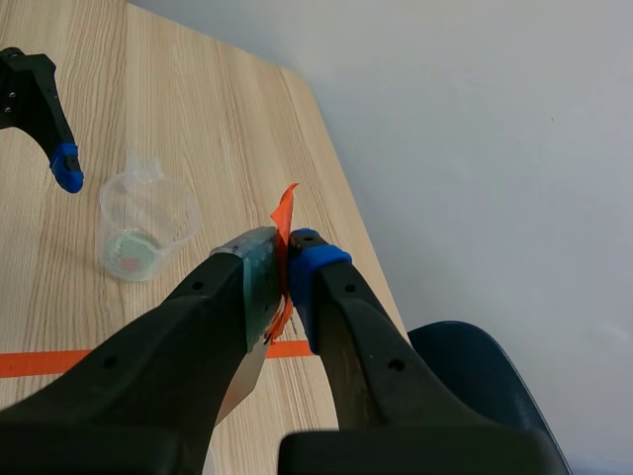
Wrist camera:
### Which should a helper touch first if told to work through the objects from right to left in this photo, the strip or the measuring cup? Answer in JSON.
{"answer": "the measuring cup"}

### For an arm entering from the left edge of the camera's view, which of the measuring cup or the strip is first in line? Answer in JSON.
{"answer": "the strip"}

